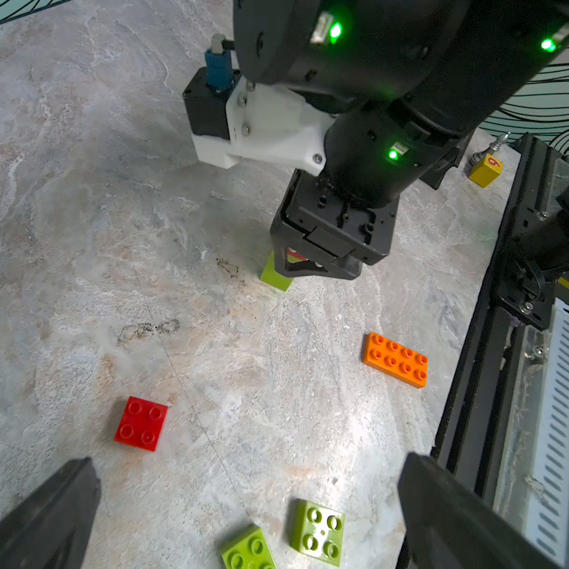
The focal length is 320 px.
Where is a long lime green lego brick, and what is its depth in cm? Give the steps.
Location: (320, 522)
Edge pixels: (294, 528), (342, 537)
Span in the image = √((342 - 294)² + (537 - 528)²) = 49 px
Real span ≈ 3.8 cm
Depth = focal length × real span / span in the image = 320 × 3.8 / 49 = 24.8 cm
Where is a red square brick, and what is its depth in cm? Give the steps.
Location: (140, 427)
Edge pixels: (121, 418), (161, 430)
Span in the image = √((161 - 121)² + (430 - 418)²) = 42 px
Real span ≈ 3.2 cm
Depth = focal length × real span / span in the image = 320 × 3.2 / 42 = 24.4 cm
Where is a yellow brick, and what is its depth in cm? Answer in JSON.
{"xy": [488, 169], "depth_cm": 47.5}
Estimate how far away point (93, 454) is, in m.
0.25
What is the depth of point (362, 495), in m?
0.27
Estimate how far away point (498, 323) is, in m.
0.38
